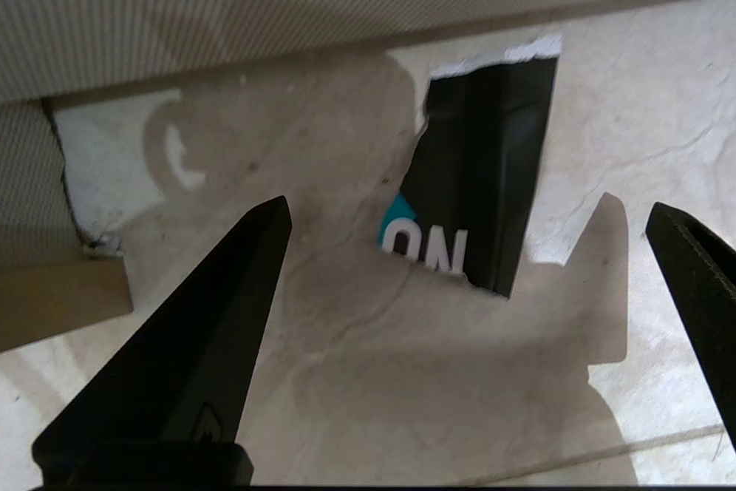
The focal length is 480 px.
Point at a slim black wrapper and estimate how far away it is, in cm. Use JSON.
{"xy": [473, 179], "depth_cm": 12.6}
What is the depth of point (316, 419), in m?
0.13
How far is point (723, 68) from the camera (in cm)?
13.5
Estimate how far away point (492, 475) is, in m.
0.13
